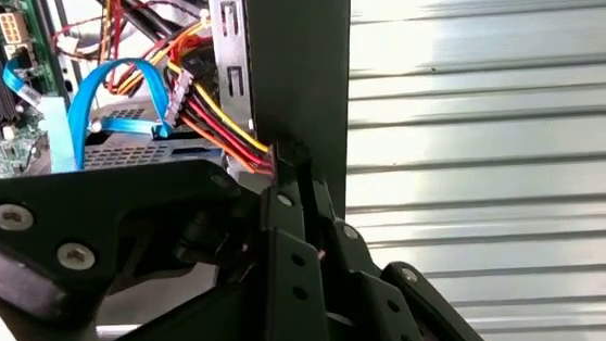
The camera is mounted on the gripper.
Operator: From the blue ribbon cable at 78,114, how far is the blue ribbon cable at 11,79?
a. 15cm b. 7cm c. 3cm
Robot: a
